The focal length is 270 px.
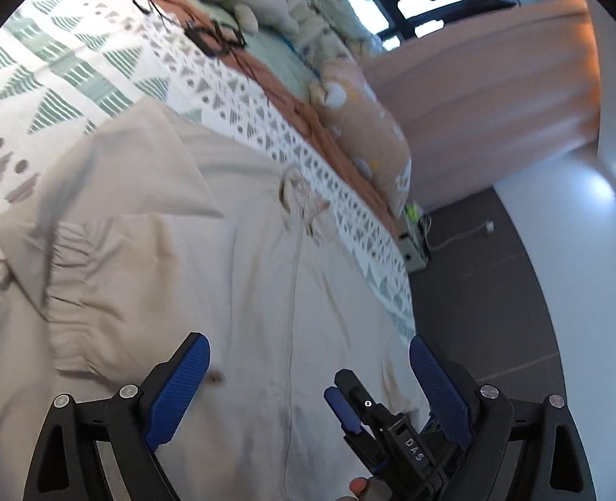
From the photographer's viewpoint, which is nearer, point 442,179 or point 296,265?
point 296,265

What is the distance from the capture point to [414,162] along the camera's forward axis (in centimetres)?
161.5

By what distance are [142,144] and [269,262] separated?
9.48 inches

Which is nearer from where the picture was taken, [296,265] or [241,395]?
[241,395]

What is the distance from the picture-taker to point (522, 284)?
52.68 inches

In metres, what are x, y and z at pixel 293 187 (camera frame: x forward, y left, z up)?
(0.518, 0.027, 0.122)

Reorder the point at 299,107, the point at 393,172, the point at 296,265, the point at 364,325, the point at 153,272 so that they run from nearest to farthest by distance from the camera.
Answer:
the point at 153,272 < the point at 296,265 < the point at 364,325 < the point at 299,107 < the point at 393,172

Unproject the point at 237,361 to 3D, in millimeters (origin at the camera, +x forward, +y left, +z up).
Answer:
(276, 78, -123)

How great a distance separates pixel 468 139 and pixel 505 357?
139.1 cm

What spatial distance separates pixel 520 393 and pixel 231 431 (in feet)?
5.472

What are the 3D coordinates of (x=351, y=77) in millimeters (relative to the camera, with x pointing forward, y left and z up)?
(872, -167, 662)

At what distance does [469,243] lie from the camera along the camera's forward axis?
1705mm

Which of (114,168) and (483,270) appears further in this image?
(483,270)

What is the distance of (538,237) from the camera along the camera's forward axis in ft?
4.530

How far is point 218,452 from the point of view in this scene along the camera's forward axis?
20.1 cm

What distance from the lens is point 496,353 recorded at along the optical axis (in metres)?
1.259

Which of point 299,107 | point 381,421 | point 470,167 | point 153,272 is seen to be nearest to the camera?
point 381,421

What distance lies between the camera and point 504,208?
164.0 cm

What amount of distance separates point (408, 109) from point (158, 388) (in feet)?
5.426

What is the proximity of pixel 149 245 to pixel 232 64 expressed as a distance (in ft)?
1.723

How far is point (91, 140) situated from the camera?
21.0 centimetres

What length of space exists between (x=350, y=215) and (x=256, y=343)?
512mm

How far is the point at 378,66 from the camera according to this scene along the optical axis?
114.9cm
